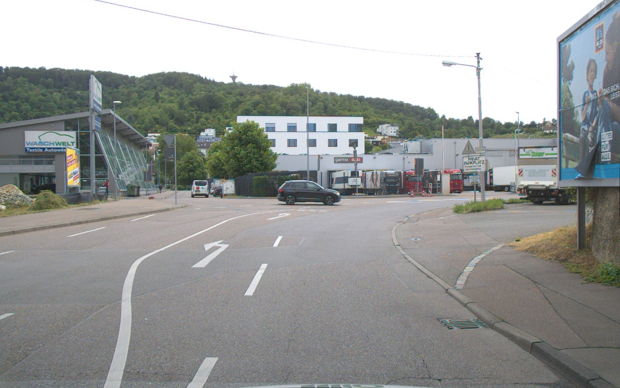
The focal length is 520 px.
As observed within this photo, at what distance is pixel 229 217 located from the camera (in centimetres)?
2425

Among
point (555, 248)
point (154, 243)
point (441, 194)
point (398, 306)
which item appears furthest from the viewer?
point (441, 194)

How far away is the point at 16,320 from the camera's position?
593cm

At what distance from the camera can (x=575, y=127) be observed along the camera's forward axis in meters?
9.71

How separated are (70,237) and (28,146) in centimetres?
4847

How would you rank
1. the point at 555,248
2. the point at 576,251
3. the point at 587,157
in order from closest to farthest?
the point at 587,157, the point at 576,251, the point at 555,248

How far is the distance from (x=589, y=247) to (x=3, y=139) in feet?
202

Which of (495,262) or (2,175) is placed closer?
(495,262)

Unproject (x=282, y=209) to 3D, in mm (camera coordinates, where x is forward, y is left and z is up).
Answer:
(31754, 1991, -1091)

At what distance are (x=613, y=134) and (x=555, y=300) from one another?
3086 mm

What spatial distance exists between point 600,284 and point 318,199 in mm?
28920

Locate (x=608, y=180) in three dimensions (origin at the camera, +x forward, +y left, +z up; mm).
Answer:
(8264, -4647, 154)

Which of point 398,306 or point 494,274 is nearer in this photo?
point 398,306

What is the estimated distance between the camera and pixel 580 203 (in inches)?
375

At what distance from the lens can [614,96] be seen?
26.5 ft

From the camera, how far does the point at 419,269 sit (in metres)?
9.94

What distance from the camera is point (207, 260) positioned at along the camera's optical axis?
10710 mm

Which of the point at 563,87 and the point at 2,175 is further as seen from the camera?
the point at 2,175

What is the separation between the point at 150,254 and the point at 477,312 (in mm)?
7620

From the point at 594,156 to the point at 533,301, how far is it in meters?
3.32

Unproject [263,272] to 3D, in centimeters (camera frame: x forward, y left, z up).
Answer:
(937, 93, -139)

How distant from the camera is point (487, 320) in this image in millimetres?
6329

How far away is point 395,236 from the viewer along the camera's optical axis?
16.2 m
